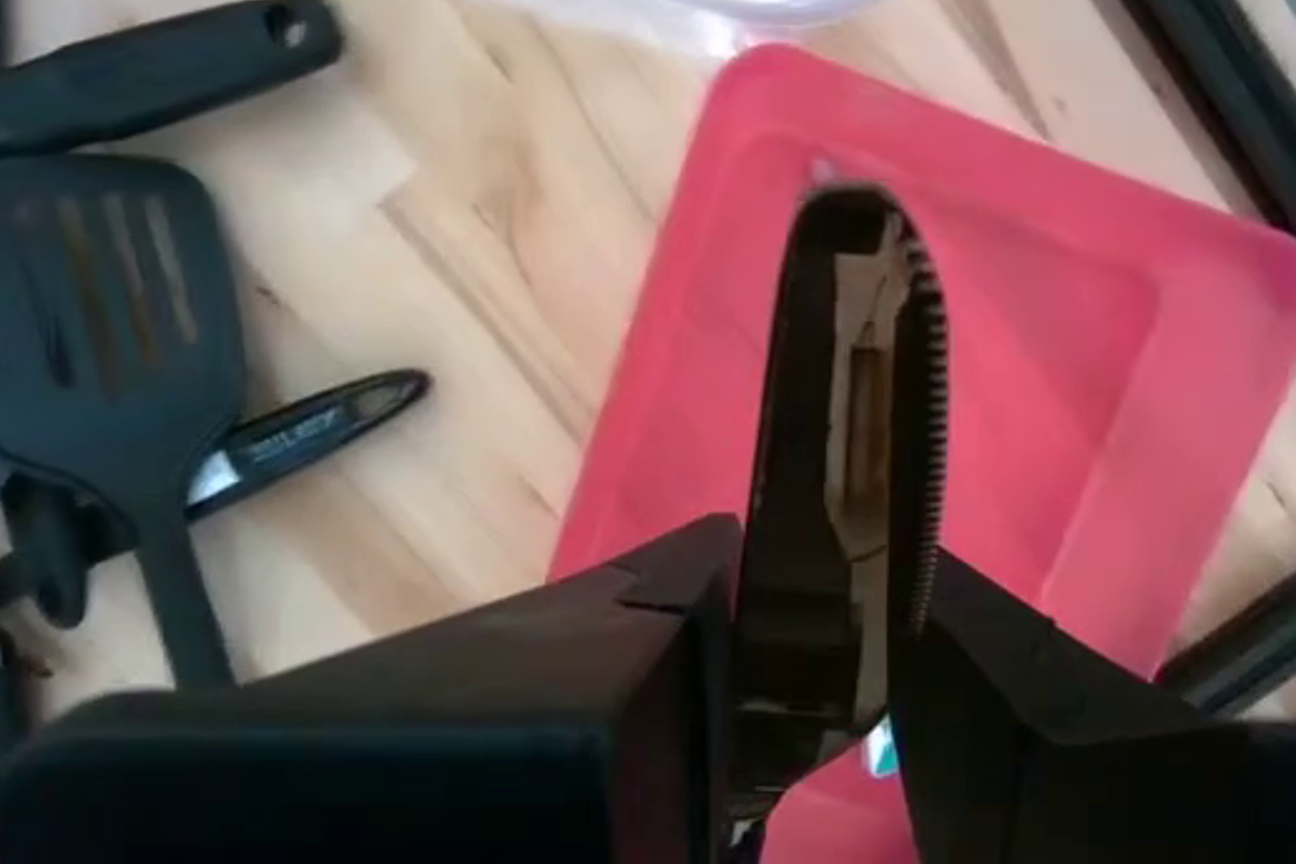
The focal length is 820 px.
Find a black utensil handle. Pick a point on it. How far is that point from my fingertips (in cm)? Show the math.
Where the fingertips would meet: at (804, 556), depth ≈ 10.9 cm
Black utensil handle: at (41, 511), depth ≈ 27.2 cm
Ahead = object depth − fingertip depth = 27.2 − 10.9 = 16.3 cm
Right of the fingertips ≈ -24.1 cm
Down from the fingertips ≈ 1.3 cm
Straight-line distance = √(ahead² + right² + down²) = √(16.3² + (-24.1)² + 1.3²) = 29.1 cm
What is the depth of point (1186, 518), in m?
0.269
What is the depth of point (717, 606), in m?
0.079
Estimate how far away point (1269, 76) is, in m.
0.270
